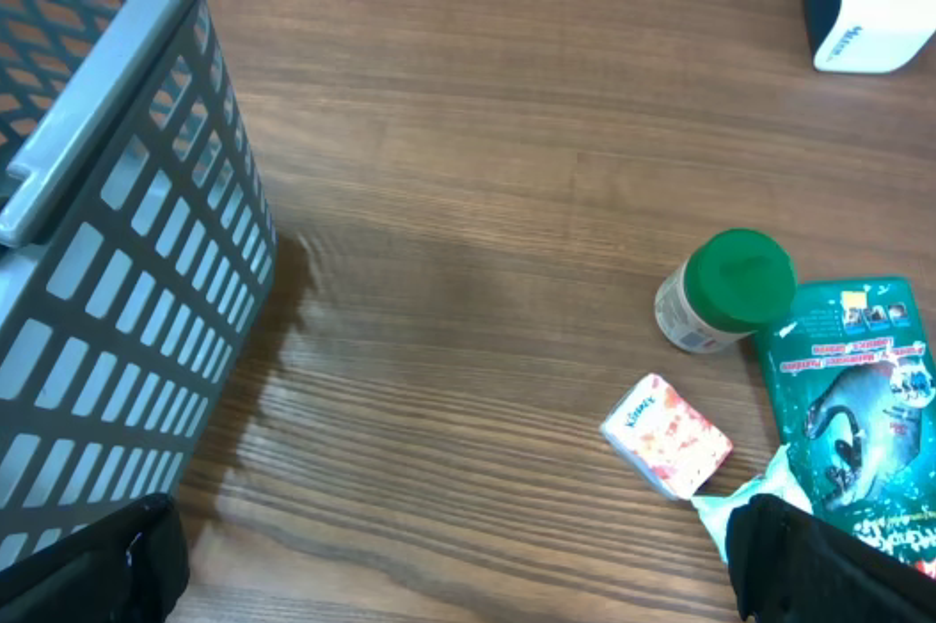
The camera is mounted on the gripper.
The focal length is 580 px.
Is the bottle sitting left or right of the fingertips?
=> right
